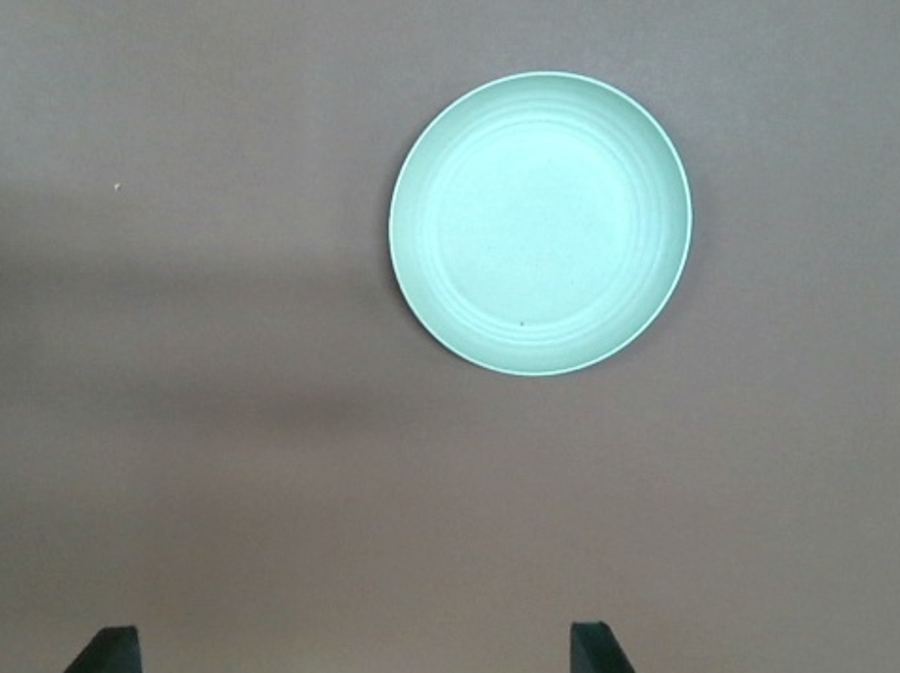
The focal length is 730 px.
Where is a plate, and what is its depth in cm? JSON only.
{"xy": [544, 219], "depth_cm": 56.6}
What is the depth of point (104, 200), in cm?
58.7
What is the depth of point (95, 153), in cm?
57.7
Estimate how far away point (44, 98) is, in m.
0.57
